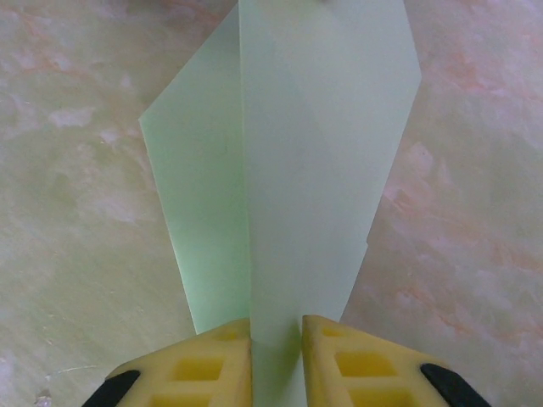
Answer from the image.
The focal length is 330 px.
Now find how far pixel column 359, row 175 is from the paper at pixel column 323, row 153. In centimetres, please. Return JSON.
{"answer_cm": 1.8}
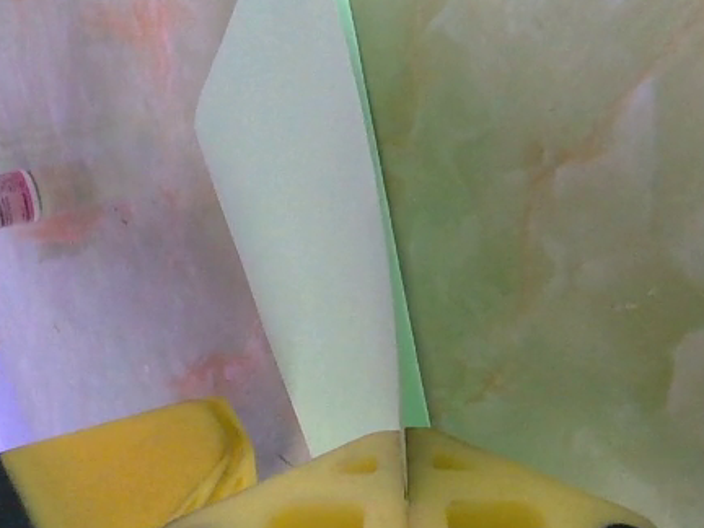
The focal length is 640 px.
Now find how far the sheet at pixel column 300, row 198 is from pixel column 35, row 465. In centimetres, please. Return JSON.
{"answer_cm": 7.5}
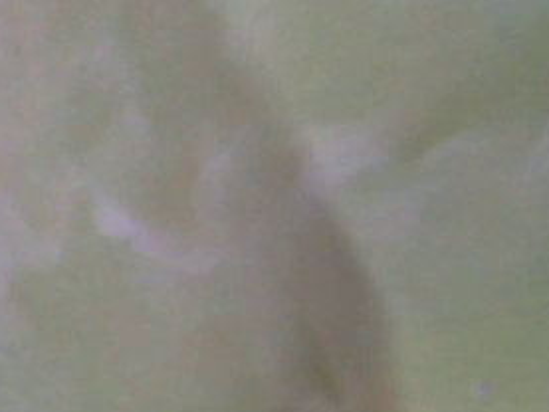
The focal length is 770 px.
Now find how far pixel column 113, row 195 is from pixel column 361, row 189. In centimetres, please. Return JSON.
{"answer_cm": 3.7}
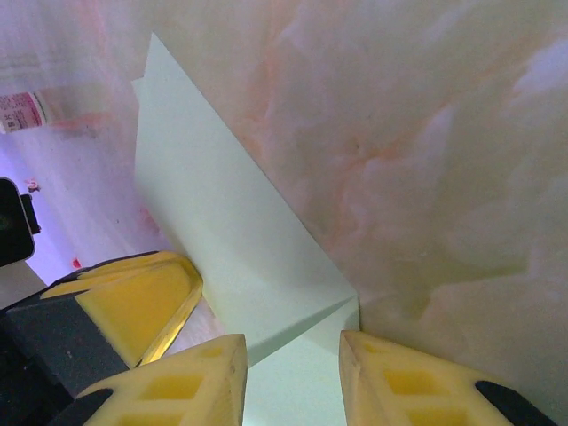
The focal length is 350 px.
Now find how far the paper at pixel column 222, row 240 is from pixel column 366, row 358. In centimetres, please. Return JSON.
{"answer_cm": 7.5}
